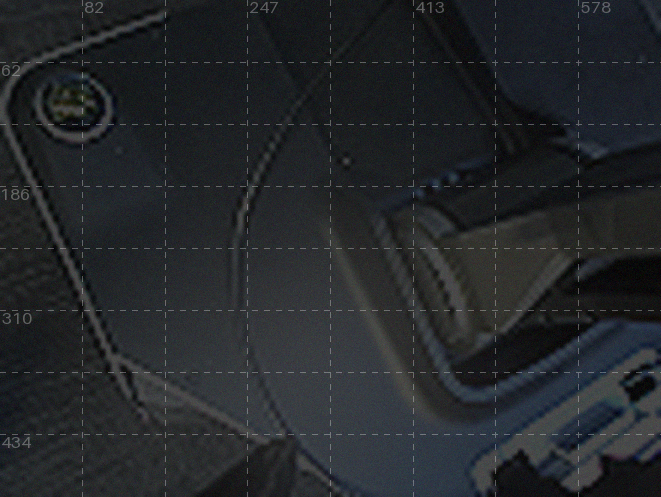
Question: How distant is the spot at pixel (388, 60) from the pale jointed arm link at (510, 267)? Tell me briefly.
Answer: It's about 29.9 cm.

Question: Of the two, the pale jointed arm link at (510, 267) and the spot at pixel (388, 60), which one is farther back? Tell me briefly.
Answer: I think the spot at pixel (388, 60).

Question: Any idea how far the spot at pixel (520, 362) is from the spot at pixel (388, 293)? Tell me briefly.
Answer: ~13.5 cm

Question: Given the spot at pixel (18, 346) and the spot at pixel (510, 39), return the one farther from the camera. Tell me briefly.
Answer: The spot at pixel (18, 346), by depth.

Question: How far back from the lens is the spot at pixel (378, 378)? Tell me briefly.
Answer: The depth is 39.1 cm.

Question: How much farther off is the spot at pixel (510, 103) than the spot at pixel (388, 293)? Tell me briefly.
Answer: 8.3 cm behind.

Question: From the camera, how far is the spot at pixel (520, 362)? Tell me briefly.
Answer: Its depth is about 40.3 cm.

